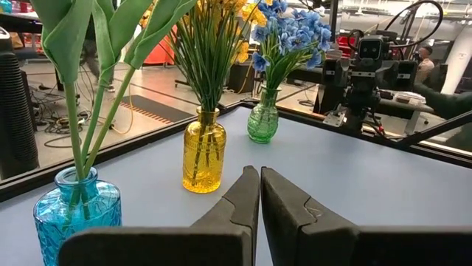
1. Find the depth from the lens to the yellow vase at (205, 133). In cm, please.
It's roughly 34.1 centimeters from the lens.
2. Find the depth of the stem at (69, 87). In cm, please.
It's roughly 16.6 centimeters from the lens.
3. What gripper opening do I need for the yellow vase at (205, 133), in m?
Roughly 0.058 meters.
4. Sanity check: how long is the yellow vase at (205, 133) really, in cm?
It measures roughly 12.2 centimeters.
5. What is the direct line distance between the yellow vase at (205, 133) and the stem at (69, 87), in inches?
Best guess: 7.5 inches.
